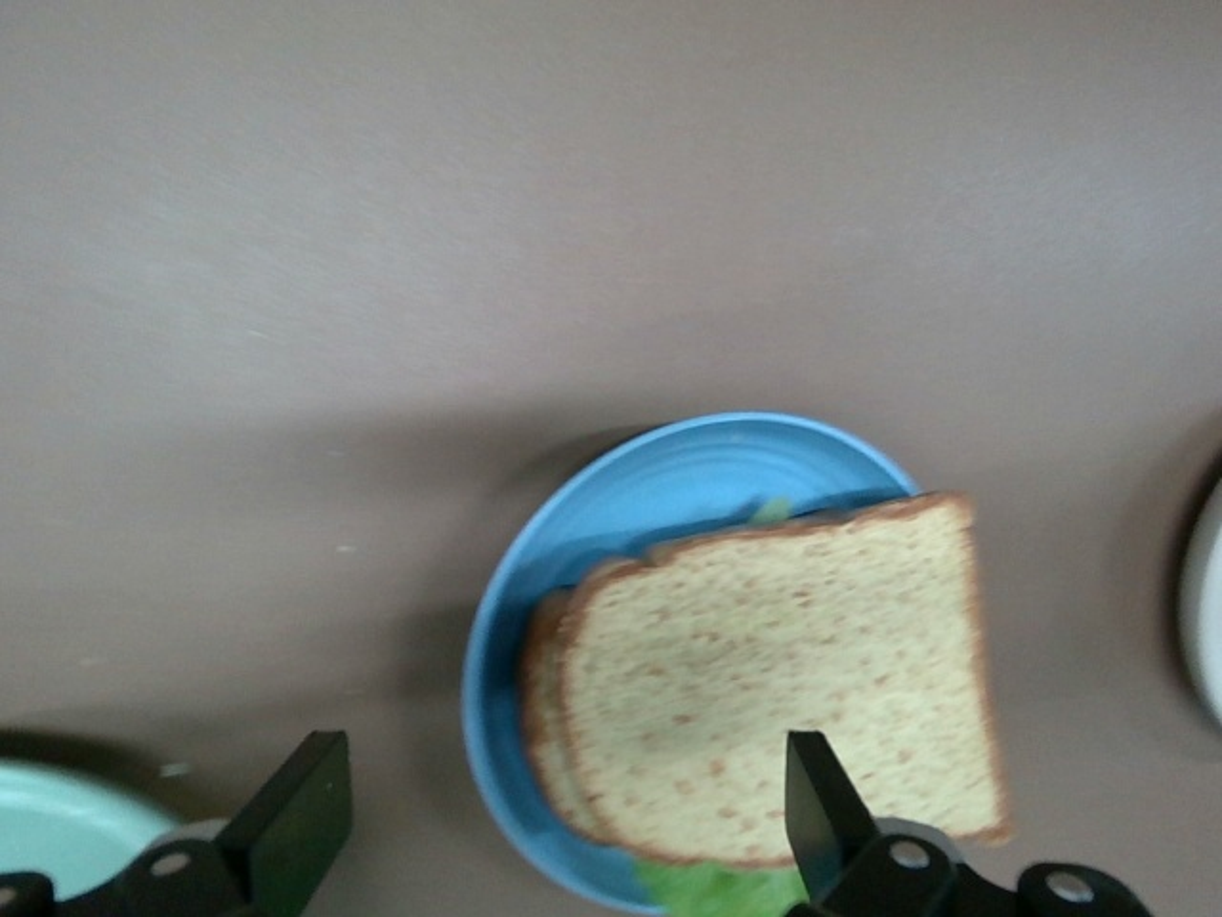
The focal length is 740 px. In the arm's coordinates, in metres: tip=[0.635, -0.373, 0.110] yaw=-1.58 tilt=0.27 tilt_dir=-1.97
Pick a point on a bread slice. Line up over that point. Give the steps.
Bread slice: at (749, 635)
Going straight down, the gripper lands at: (516, 591)
Gap right in the image ≈ 0.071 m
Gap up in the image ≈ -0.009 m
Image right, in the arm's axes = (cos(yaw), sin(yaw)) = (cos(-1.58), sin(-1.58)) = (-0.009, -1.000)
Image up, in the arm's axes = (-sin(yaw), cos(yaw)) = (1.000, -0.009)
Move = gap right × image right + gap up × image up = 0.071 × (-0.009, -1.000) + (-0.009) × (1.000, -0.009) = (-0.010, -0.071) m
Target = tip + move = (0.635, -0.373) + (-0.010, -0.071) = (0.625, -0.444) m
Length of the move = √((-0.010)² + (-0.071)²) = 0.072 m
Lined up already (within 0.02 m)? 0.072 ≥ 0.02, so no
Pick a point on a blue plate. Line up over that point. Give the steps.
Blue plate: at (694, 476)
Going straight down, the gripper lands at: (516, 591)
Gap right in the image ≈ 0.069 m
Gap up in the image ≈ 0.036 m
Image right, in the arm's axes = (cos(yaw), sin(yaw)) = (cos(-1.58), sin(-1.58)) = (-0.009, -1.000)
Image up, in the arm's axes = (-sin(yaw), cos(yaw)) = (1.000, -0.009)
Move = gap right × image right + gap up × image up = 0.069 × (-0.009, -1.000) + 0.036 × (1.000, -0.009) = (0.035, -0.069) m
Target = tip + move = (0.635, -0.373) + (0.035, -0.069) = (0.670, -0.442) m
Length of the move = √(0.035² + (-0.069)²) = 0.077 m
Lined up already (within 0.02 m)? 0.077 ≥ 0.02, so no
